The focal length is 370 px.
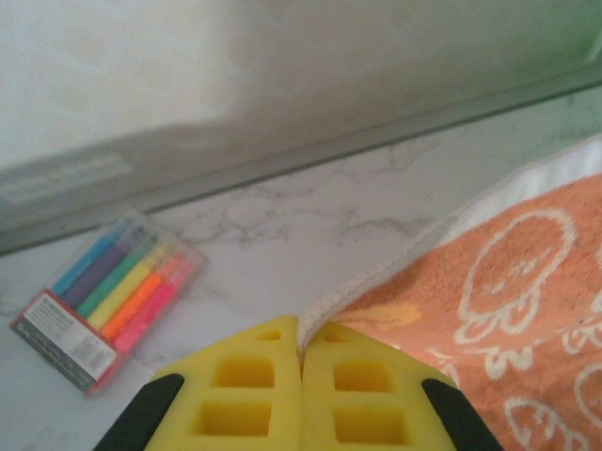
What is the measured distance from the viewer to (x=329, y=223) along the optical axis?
0.340 meters

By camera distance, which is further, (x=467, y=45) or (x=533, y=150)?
(x=533, y=150)

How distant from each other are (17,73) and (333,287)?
27.0 centimetres

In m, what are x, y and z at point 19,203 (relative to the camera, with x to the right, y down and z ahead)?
(-0.264, -0.019, 0.343)

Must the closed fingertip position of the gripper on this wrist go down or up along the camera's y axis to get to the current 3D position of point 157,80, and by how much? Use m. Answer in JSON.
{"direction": "up", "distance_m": 0.135}

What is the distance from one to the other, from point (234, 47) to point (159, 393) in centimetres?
25.6

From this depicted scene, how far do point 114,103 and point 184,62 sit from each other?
64 millimetres

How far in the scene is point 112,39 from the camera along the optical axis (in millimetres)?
232

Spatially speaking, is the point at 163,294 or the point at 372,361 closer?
the point at 372,361

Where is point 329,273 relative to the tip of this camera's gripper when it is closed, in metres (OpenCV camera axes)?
(0.025, 0.014, 0.224)

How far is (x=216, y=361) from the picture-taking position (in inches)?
2.78

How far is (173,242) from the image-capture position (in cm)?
32.1

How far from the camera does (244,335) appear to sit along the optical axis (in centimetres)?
8.1

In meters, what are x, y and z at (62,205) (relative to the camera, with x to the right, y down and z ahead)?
(-0.235, -0.018, 0.361)

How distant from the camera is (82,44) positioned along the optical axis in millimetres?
229

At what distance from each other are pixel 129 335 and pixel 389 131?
30.9 cm

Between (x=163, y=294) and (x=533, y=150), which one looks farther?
(x=533, y=150)

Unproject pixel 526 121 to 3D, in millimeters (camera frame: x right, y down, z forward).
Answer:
(232, -105, 374)

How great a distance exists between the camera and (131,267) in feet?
1.024

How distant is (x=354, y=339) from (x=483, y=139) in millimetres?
354

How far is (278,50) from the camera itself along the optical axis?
27.6 centimetres

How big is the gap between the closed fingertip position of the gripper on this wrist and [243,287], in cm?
23.1

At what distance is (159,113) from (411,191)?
0.233 meters

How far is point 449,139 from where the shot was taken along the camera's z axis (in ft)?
1.215

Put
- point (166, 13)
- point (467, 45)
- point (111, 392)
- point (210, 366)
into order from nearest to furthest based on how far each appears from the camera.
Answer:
point (210, 366), point (166, 13), point (111, 392), point (467, 45)

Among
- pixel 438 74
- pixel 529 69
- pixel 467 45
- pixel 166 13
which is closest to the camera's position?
pixel 166 13

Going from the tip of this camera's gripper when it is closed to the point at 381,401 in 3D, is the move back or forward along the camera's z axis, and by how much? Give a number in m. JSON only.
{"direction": "back", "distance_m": 0.036}
